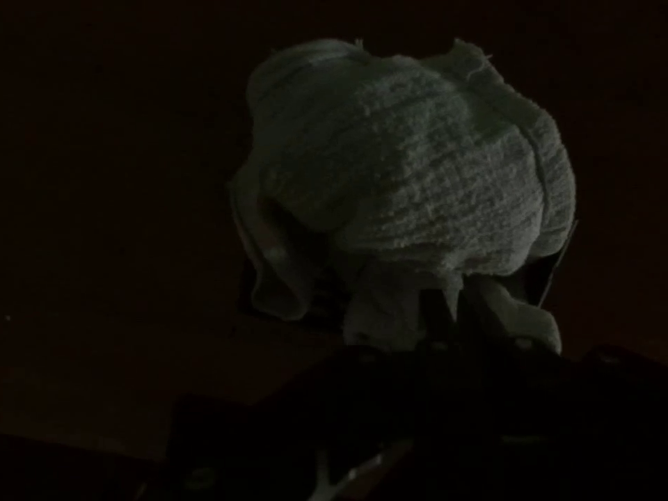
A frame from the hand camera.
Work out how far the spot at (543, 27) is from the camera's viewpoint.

About 29.3 centimeters.

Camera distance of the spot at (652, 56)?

About 29.7 centimeters.

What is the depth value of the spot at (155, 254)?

About 37.0 centimeters.

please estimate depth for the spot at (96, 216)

About 35.9 centimeters.

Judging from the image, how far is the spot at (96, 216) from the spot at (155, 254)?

About 4.6 centimeters.

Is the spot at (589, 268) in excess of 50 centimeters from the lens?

No.

